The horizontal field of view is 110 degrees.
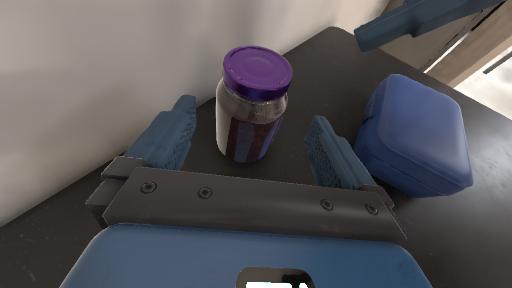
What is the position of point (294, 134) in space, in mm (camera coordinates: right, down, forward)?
(67, -17, 316)

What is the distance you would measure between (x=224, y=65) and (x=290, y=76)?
6.4 cm

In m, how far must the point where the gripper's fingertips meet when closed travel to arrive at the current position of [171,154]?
0.07

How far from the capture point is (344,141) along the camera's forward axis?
0.402 ft

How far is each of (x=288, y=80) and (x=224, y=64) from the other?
6.2 cm

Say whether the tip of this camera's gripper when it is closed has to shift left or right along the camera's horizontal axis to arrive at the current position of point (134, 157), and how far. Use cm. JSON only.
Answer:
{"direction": "left", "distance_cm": 5.2}

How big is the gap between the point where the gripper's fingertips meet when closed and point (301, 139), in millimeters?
180

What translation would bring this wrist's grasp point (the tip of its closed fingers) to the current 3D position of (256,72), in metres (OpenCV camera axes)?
(0.002, -0.048, 0.020)

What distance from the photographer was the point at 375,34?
0.361 ft

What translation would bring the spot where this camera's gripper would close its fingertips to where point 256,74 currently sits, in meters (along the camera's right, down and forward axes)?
(0.002, -0.046, 0.019)

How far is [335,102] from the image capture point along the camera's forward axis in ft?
1.25

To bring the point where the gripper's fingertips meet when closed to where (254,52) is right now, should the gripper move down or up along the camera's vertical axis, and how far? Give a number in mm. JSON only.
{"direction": "up", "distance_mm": 76}

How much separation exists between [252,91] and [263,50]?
64mm

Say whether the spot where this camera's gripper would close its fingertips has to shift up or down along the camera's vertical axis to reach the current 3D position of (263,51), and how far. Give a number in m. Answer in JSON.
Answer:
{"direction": "up", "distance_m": 0.079}

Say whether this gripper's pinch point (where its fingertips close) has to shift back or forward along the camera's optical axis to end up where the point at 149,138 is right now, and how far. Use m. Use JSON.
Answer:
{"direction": "back", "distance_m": 0.062}

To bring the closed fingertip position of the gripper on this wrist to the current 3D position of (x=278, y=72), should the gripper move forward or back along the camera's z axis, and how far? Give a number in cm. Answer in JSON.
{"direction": "forward", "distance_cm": 2.6}

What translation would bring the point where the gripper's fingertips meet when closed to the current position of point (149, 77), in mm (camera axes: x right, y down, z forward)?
(-123, -58, 60)

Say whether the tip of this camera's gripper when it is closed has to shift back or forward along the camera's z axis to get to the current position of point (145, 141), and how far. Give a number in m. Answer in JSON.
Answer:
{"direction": "back", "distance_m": 0.064}

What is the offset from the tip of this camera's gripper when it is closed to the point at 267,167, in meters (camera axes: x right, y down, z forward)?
(0.019, 0.055, 0.121)

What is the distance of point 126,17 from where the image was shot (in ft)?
0.52
